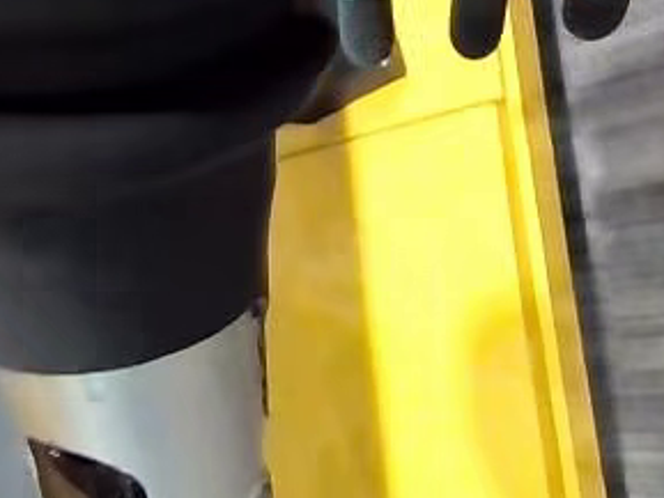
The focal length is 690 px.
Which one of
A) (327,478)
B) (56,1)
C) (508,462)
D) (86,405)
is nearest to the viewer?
(56,1)

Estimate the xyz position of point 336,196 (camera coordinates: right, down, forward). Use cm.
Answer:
(0.4, -4.1, 52.8)

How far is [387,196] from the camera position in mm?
501

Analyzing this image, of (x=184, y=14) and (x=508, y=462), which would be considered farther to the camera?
(x=508, y=462)

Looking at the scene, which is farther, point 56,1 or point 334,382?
point 334,382

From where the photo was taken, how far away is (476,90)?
457mm

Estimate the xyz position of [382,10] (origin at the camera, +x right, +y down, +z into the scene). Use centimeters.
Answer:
(1.2, -5.5, 15.7)

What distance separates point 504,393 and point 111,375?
41.0 centimetres

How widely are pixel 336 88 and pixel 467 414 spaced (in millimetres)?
240

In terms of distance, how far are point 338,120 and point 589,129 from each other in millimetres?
252

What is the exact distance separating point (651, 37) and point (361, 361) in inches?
14.84

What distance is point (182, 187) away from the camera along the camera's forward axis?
0.203 feet

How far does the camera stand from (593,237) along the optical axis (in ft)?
2.056

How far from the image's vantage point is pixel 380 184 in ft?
1.652

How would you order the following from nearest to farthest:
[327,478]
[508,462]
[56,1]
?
1. [56,1]
2. [508,462]
3. [327,478]

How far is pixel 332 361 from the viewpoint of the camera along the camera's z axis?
536mm

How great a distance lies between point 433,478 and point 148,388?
0.444m

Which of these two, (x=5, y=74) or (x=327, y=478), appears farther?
(x=327, y=478)

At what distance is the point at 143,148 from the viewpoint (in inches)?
2.24

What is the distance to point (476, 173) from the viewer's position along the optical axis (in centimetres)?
46.0

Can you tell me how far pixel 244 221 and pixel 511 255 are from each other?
397mm

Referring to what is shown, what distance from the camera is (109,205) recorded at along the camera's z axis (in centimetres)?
6.0

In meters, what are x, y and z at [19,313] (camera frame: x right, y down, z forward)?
(-0.029, 0.006, 0.067)
